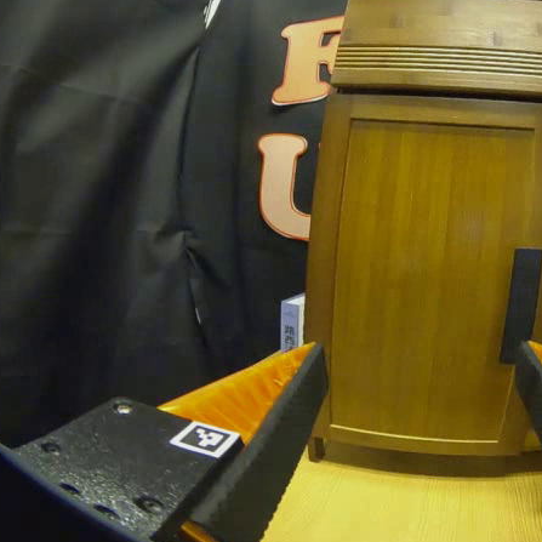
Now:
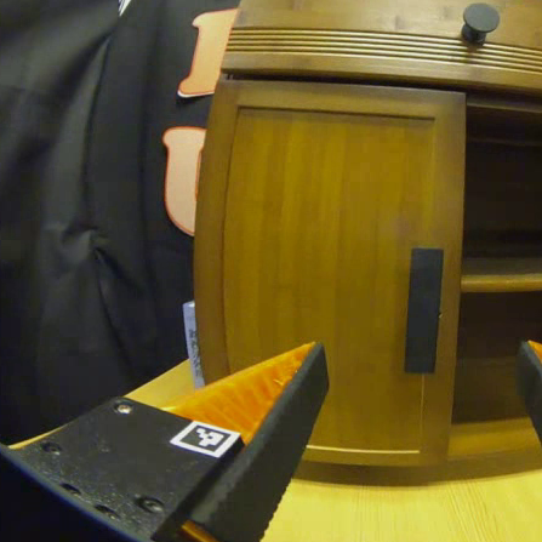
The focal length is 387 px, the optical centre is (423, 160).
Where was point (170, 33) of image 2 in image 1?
[258, 43]
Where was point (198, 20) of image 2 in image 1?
[287, 30]
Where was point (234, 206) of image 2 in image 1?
[349, 211]
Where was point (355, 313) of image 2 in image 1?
[457, 309]
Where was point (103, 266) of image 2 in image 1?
[194, 264]
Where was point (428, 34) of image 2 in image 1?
[524, 50]
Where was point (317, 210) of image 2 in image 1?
[426, 213]
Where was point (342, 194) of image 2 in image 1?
[450, 199]
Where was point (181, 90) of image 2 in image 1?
[275, 98]
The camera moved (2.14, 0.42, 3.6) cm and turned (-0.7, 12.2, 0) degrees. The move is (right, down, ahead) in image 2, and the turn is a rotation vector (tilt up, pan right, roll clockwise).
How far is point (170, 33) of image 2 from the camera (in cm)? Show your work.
In image 1: (258, 43)
Lens distortion: too large to triangulate
Depth: about 93.7 cm
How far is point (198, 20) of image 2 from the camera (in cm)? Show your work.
In image 1: (287, 30)
Lens distortion: too large to triangulate
Depth: about 95.0 cm
